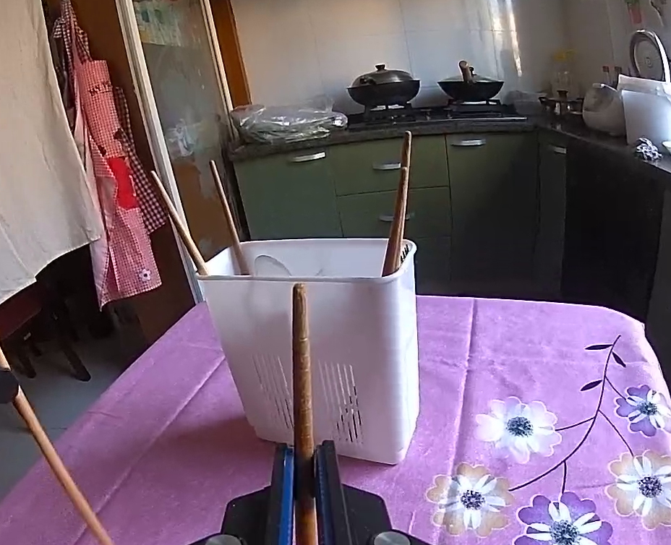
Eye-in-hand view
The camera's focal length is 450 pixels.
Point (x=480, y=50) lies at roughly 2010 mm from the camera.
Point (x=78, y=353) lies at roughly 2041 mm from the camera.
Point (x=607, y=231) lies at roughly 1180 mm from the camera.
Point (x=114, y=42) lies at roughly 1110 mm from the camera.
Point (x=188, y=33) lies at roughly 1538 mm from the camera.
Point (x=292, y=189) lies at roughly 1841 mm from the camera.
